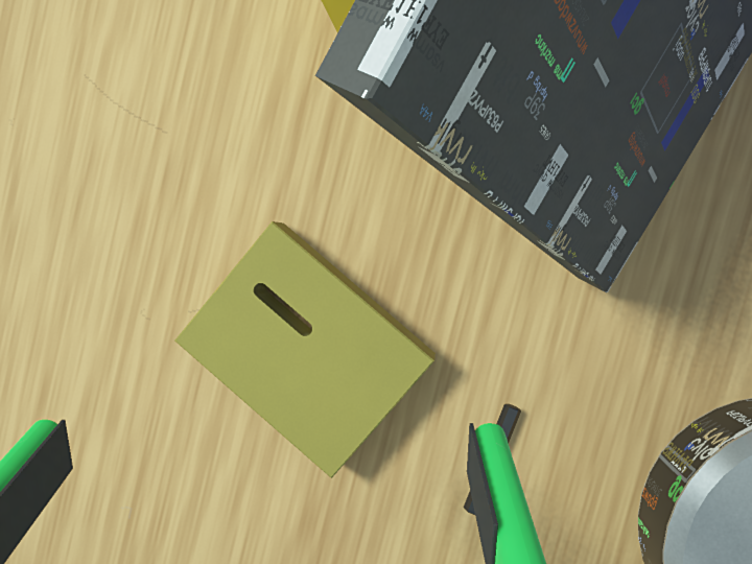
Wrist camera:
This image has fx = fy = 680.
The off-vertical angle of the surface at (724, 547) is 90°.
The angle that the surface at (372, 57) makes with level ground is 29°.
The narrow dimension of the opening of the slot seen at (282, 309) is 0.5 cm.
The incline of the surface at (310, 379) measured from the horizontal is 0°.
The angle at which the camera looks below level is 83°.
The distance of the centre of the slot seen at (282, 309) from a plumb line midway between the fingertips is 2.6 cm.
